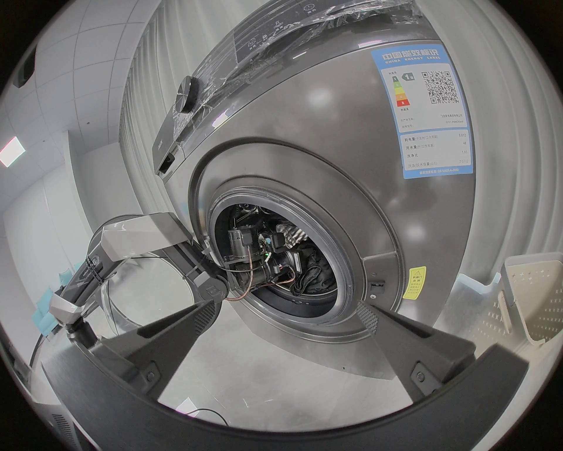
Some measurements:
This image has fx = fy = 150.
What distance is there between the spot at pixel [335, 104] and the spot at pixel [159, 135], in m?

0.406 m

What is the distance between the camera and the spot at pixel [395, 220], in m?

0.122 m

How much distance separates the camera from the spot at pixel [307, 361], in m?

0.446 m

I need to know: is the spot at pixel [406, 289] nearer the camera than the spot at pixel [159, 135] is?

yes

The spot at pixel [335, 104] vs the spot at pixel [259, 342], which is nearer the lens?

the spot at pixel [335, 104]

